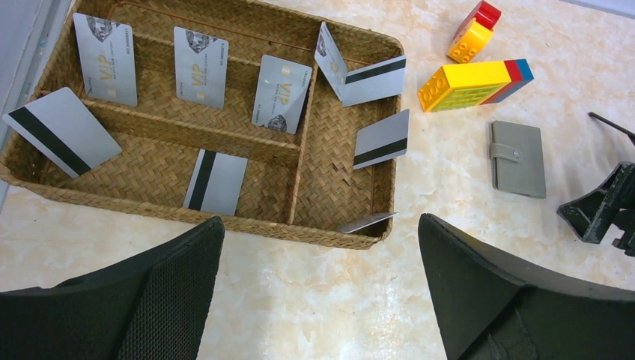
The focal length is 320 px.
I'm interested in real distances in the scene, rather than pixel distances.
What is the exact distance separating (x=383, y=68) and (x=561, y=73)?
1.161 ft

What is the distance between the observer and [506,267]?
86 mm

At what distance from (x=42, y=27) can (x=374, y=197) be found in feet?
1.462

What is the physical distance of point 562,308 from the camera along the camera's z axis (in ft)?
0.195

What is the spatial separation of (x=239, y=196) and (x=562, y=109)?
516mm

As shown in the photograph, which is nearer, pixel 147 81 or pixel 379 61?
pixel 147 81

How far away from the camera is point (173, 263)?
9.7 centimetres

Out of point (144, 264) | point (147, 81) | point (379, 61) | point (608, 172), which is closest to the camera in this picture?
point (144, 264)

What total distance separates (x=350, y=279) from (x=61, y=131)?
32.2 cm

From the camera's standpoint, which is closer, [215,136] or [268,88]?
[215,136]

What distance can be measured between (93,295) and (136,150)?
1.081 feet

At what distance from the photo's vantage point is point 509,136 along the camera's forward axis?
1.489ft

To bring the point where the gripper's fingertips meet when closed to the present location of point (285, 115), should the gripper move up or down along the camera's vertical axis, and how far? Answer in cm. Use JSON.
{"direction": "up", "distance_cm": 9.5}

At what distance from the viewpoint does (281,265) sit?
35.2 cm

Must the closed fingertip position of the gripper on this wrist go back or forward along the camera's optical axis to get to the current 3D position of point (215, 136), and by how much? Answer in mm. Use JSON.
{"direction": "forward", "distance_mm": 178}

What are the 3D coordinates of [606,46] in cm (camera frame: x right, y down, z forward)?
(51.4, -24.2, 58.0)

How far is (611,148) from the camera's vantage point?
1.674 ft

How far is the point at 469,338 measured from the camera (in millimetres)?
97

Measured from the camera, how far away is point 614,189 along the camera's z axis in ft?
1.140

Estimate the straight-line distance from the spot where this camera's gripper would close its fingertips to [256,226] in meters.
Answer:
0.176

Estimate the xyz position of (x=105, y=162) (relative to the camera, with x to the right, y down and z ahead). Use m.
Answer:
(-0.230, -0.019, 0.340)

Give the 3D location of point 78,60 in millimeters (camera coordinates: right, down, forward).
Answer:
(-261, -127, 341)

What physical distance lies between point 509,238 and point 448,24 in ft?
1.106

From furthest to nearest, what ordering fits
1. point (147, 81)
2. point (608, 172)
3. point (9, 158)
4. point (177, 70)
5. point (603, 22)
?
point (603, 22) > point (608, 172) > point (147, 81) > point (177, 70) > point (9, 158)

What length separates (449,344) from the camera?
11.3 centimetres

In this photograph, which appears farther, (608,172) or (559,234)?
(608,172)

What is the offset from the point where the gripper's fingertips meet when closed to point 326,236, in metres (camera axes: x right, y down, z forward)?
(0.004, 0.036, 0.168)
